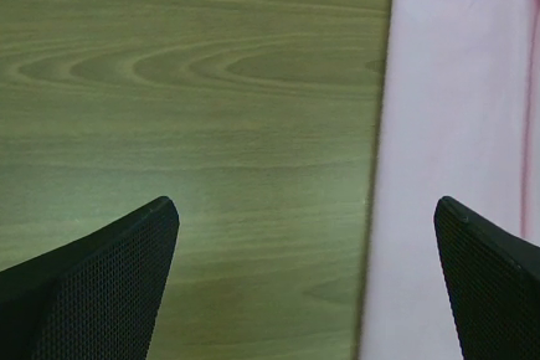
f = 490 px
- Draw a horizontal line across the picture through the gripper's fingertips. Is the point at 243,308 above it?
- No.
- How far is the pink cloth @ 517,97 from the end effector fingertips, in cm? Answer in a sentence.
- The separation between the fingertips and the pink cloth @ 517,97 measures 26.6 centimeters.
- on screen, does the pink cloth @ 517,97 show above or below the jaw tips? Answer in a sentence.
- The pink cloth @ 517,97 appears above the jaw tips in the image.
